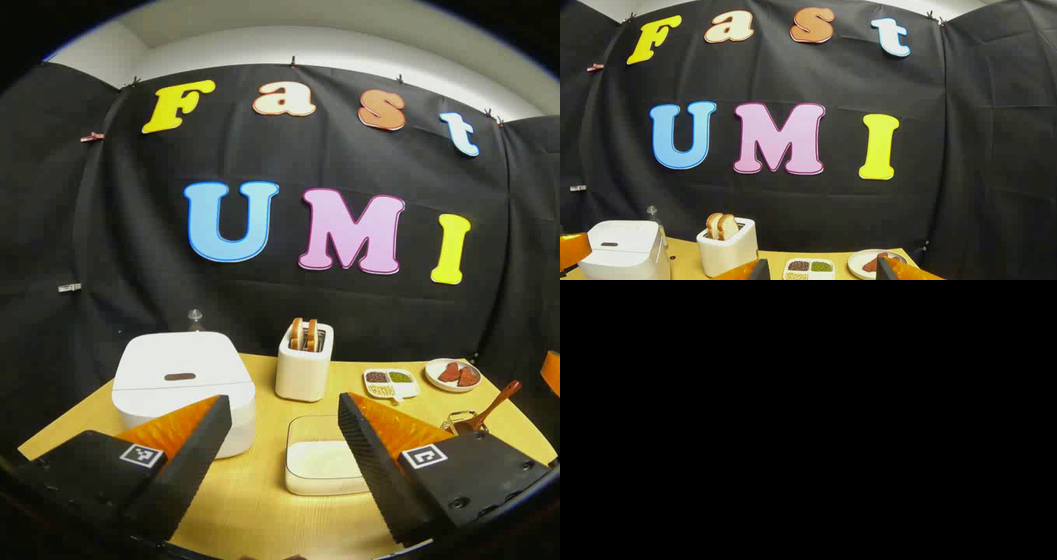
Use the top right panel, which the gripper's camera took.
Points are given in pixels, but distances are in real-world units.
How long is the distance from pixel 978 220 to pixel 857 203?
55.9 centimetres

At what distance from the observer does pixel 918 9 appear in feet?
3.537

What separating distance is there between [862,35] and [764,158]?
813 millimetres

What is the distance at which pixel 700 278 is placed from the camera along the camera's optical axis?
18.95 inches

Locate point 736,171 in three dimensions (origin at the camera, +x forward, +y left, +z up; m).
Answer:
(0.827, 0.286, -0.137)

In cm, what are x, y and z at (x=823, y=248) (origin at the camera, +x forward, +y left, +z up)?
(82.7, -6.0, -52.0)

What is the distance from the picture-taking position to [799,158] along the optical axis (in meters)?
0.862

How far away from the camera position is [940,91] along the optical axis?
976 millimetres

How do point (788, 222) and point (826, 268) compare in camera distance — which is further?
point (788, 222)

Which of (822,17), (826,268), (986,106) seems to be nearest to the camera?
(826,268)

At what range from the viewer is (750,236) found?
0.618m

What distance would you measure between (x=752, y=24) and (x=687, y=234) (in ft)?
3.672

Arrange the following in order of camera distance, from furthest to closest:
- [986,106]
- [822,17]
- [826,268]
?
[822,17], [986,106], [826,268]

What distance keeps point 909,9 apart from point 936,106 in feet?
2.606

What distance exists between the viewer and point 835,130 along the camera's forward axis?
2.913ft

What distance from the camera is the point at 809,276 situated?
0.536m

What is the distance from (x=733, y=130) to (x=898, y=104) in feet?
2.369

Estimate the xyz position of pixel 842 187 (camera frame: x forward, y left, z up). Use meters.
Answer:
(0.866, -0.140, -0.219)

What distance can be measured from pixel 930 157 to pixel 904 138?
0.180 meters

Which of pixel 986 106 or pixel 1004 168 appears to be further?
pixel 986 106

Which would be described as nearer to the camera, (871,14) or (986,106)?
(986,106)

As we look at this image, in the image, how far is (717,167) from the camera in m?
0.820

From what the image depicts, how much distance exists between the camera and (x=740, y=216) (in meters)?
0.811
